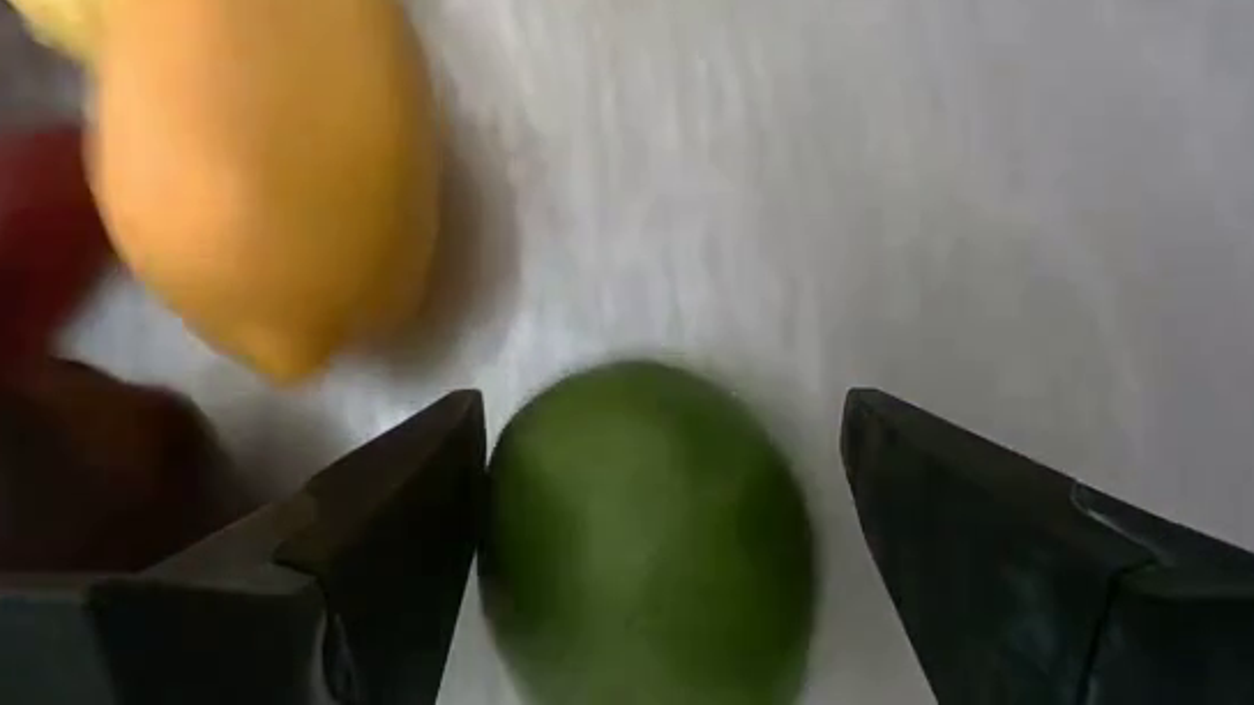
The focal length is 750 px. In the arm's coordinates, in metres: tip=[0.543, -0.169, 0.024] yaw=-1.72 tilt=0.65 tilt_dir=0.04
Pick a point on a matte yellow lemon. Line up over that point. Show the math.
Matte yellow lemon: pixel (266, 153)
Spot straight below the gripper: (670, 439)
Gap right in the image ~ -0.051 m
Gap up in the image ~ 0.034 m
Image right, in the arm's axes = (cos(yaw), sin(yaw)) = (cos(-1.72), sin(-1.72)) = (-0.149, -0.989)
Image up, in the arm's axes = (-sin(yaw), cos(yaw)) = (0.989, -0.149)
Move = gap right * image right + gap up * image up = -0.051 * (-0.149, -0.989) + 0.034 * (0.989, -0.149) = (0.041, 0.045) m
New position = tip + move = (0.543, -0.169) + (0.041, 0.045) = (0.584, -0.124) m
Distance to move = sqrt(0.041**2 + 0.045**2) = 0.061 m
Lined up already (within 0.02 m)? 0.061 >= 0.02, so no
